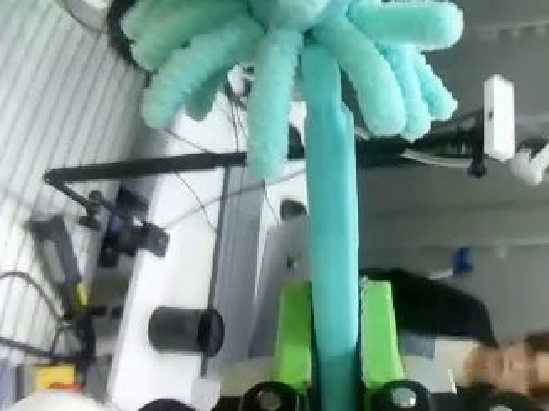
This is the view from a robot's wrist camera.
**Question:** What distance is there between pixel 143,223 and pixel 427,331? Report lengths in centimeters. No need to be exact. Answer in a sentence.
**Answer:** distance from pixel 143,223 to pixel 427,331 is roughly 108 cm

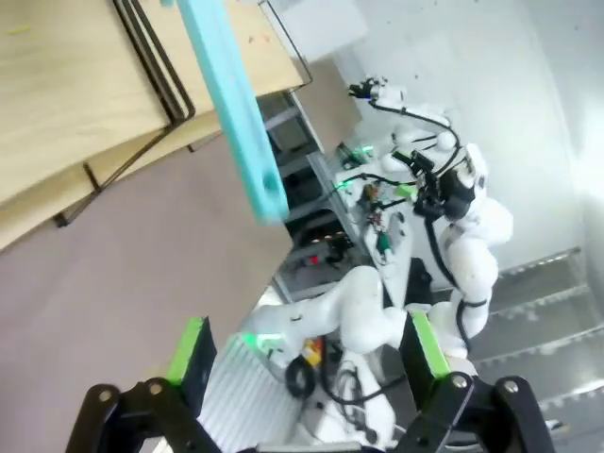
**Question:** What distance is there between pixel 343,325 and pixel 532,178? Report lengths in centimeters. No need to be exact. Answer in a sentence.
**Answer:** distance from pixel 343,325 to pixel 532,178 is roughly 303 cm

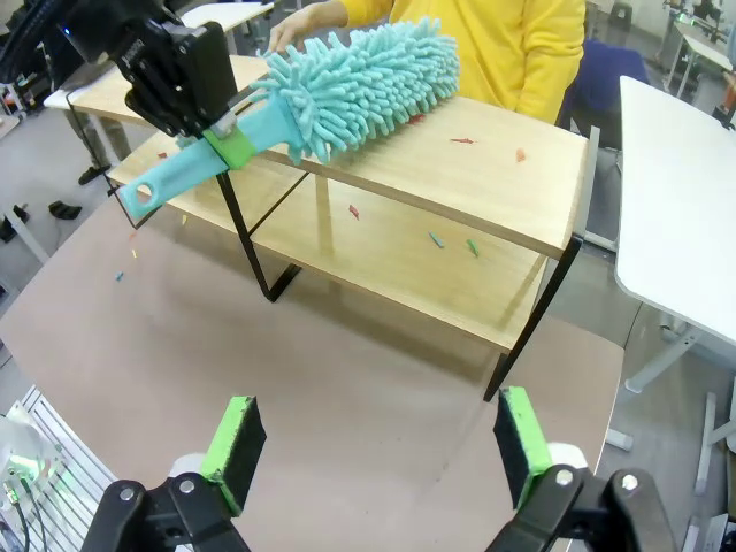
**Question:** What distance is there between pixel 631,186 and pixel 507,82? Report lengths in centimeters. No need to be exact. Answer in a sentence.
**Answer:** distance from pixel 631,186 to pixel 507,82 is roughly 40 cm

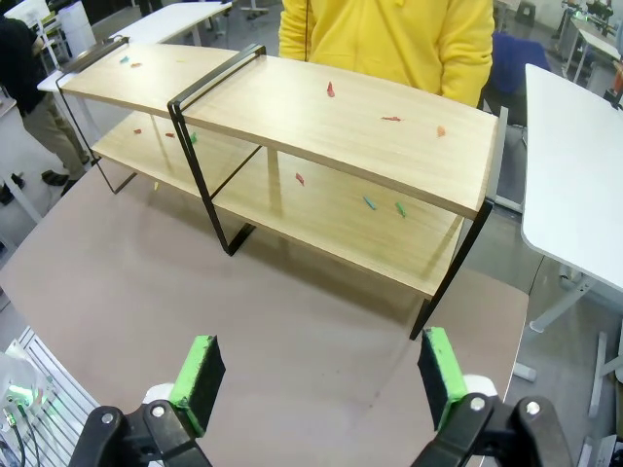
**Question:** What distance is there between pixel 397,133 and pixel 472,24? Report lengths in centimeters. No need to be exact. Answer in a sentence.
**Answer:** distance from pixel 397,133 to pixel 472,24 is roughly 38 cm

